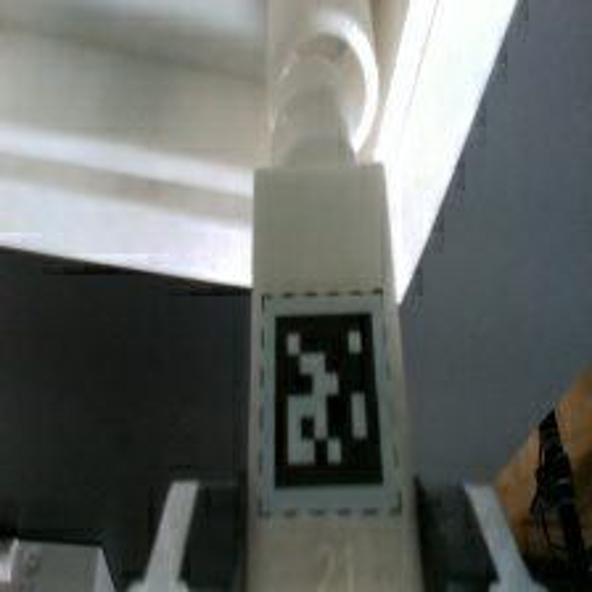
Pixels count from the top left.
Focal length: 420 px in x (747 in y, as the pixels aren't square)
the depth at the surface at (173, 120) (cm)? 14.2cm
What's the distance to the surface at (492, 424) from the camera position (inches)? 11.1in
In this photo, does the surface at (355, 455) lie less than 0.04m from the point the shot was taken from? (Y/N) N
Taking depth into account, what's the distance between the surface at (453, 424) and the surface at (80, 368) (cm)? 23.3cm
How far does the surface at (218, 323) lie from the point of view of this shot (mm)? 224mm
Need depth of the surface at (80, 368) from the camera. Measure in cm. 24.0cm
